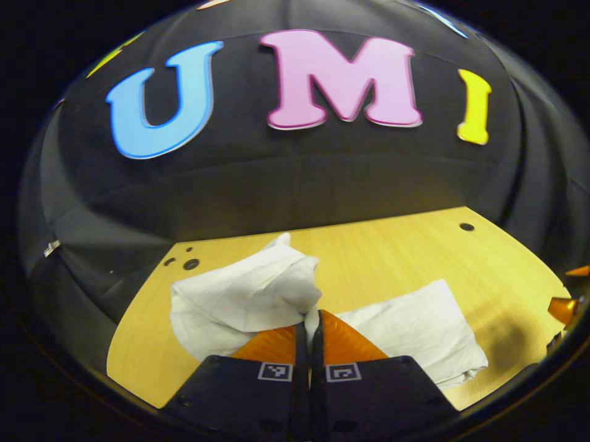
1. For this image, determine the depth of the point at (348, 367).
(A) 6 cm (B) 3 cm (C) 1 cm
(A)
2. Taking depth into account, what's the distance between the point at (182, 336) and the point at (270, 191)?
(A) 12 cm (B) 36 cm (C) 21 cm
(B)
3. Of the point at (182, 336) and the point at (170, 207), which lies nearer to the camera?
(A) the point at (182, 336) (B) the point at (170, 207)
(A)
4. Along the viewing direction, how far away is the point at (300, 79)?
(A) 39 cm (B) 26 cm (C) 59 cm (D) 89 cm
(B)
